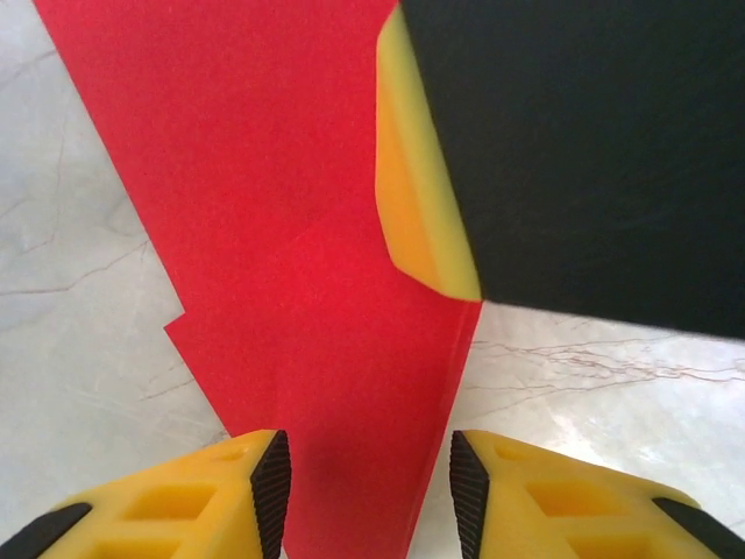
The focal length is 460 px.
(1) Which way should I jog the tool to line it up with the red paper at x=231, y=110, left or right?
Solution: Left
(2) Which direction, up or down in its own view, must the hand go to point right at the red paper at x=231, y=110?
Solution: Up
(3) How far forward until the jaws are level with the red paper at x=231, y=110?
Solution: 0.050 m
